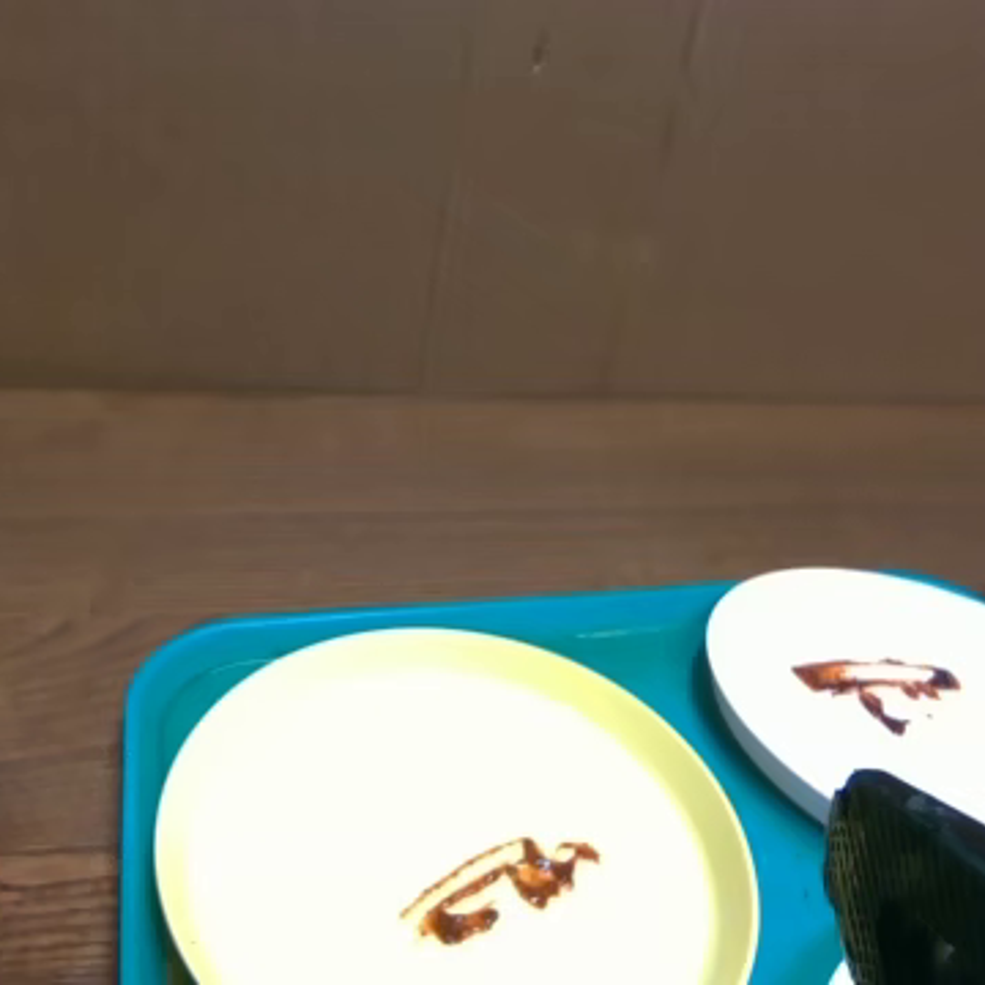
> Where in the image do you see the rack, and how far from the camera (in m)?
This image doesn't seem to have a rack in it.
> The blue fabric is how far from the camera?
I can't find the blue fabric in this picture.
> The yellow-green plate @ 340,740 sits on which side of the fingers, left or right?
left
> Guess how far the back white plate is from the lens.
0.373m
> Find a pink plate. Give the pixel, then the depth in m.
This image doesn't seem to have a pink plate in it.
